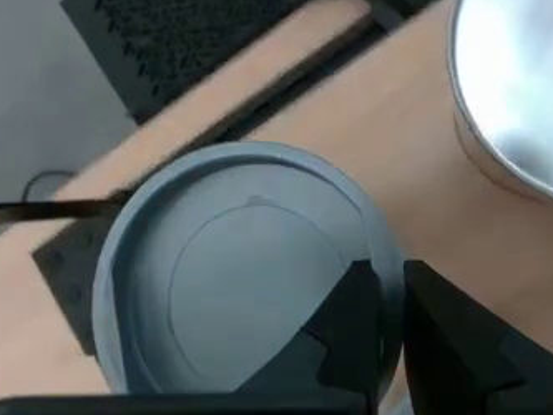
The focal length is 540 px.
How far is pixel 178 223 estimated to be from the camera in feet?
0.399

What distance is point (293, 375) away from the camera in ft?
0.206

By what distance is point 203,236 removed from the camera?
120 mm

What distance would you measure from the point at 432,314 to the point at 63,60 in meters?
1.363

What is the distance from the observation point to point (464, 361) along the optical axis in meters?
0.064

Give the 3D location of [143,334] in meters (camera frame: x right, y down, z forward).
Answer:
(-0.029, 0.028, 0.125)

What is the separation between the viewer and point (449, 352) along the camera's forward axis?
6.9cm

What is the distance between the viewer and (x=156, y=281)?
124 mm

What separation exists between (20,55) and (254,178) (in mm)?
1398

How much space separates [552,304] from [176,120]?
189 mm

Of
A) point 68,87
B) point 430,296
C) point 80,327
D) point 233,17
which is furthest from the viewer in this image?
point 68,87

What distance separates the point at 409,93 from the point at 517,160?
104 mm

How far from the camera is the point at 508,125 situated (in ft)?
0.321

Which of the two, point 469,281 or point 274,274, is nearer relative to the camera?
point 274,274

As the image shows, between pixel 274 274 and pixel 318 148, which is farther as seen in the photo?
pixel 318 148

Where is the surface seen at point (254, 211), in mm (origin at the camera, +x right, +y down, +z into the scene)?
(-4, 1, 116)

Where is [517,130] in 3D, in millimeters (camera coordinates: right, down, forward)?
(46, -15, 97)

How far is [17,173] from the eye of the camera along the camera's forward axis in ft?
4.441

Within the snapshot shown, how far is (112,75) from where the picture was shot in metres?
0.607

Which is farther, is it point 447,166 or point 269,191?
point 447,166

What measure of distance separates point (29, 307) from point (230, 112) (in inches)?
6.07

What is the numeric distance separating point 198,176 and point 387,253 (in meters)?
0.044

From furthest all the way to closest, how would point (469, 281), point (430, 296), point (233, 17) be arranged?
point (233, 17)
point (469, 281)
point (430, 296)
